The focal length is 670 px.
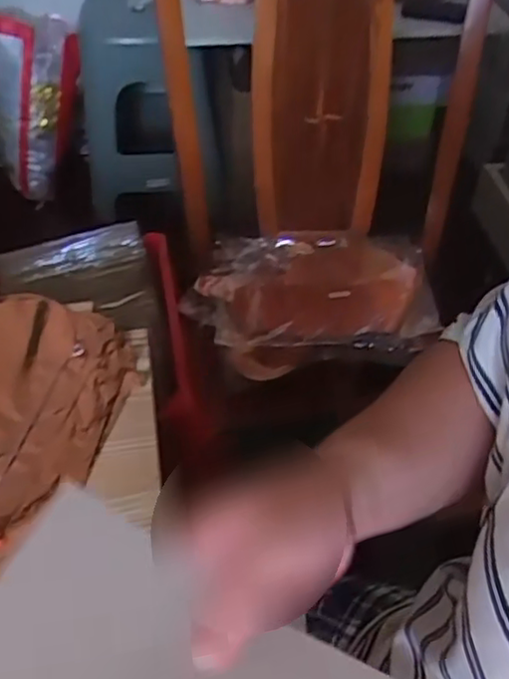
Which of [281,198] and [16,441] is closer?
[16,441]

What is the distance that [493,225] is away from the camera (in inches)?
79.92

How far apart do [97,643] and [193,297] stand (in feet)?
2.31

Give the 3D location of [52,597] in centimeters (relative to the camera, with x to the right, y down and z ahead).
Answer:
(-8.5, 10.9, 28.0)

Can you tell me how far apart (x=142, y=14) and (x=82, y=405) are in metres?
1.97

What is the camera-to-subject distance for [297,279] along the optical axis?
1021mm

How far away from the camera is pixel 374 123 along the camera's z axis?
99.6 centimetres

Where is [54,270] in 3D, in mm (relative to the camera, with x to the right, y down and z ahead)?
(-283, -97, 963)

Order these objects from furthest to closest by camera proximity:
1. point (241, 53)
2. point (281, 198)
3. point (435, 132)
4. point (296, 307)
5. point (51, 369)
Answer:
point (435, 132) → point (241, 53) → point (281, 198) → point (296, 307) → point (51, 369)

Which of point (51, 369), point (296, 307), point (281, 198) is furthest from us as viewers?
point (281, 198)

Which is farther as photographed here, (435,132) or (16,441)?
(435,132)

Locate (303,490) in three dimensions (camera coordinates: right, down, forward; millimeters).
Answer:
(23, 71, 312)

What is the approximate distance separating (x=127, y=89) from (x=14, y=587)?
2.11m

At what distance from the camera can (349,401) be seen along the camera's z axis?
34.00 inches

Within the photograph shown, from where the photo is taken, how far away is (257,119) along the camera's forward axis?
111.6 centimetres

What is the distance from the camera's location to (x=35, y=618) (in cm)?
27.7

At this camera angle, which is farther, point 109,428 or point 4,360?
point 4,360

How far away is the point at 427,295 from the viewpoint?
942mm

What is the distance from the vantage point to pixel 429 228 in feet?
3.43

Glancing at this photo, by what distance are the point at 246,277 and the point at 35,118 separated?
5.359ft

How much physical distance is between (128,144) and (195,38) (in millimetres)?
620

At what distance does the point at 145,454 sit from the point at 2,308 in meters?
0.21

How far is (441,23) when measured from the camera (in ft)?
6.64
